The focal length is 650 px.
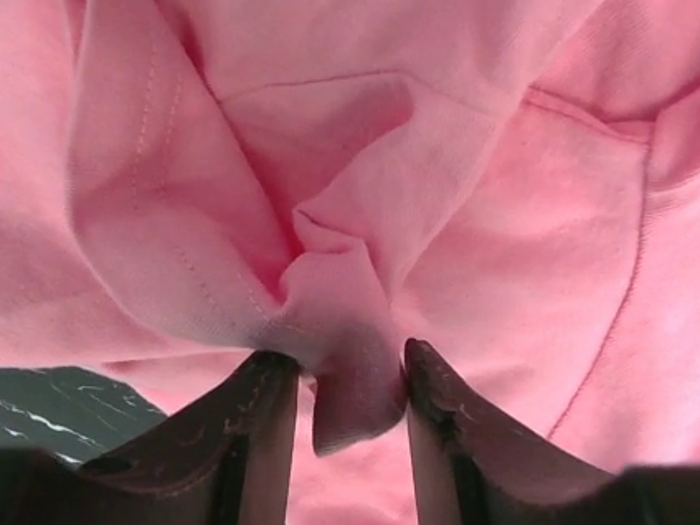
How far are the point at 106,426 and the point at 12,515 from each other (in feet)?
1.008

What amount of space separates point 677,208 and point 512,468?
7.3 cm

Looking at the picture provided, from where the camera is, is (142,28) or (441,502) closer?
(441,502)

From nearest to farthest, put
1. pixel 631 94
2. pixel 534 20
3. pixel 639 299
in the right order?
pixel 534 20 → pixel 631 94 → pixel 639 299

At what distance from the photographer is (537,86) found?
0.124 metres

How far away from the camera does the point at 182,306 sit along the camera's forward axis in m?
0.127

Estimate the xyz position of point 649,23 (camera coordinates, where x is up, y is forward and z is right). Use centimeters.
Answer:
(4.1, 11.0, 5.2)

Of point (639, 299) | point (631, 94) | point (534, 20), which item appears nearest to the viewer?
point (534, 20)

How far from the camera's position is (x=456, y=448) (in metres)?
0.087

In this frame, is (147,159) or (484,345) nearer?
(147,159)

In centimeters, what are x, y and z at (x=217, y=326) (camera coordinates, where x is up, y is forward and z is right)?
(-1.3, 12.7, -2.6)

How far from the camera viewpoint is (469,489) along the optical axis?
7.8 cm

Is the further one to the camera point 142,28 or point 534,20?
point 142,28

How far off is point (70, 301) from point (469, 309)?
0.309 feet

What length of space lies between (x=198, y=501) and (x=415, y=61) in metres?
0.080

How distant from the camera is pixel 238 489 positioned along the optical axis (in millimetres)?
80

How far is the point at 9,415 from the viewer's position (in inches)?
13.65

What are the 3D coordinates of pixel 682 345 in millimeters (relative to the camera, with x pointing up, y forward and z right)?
(-19, 145, 76)

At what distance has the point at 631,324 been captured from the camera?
14.6 cm

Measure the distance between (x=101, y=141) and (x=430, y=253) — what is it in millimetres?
72

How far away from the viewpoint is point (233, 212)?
13.5cm

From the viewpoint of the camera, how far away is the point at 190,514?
57 mm

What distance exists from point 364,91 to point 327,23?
0.53 inches
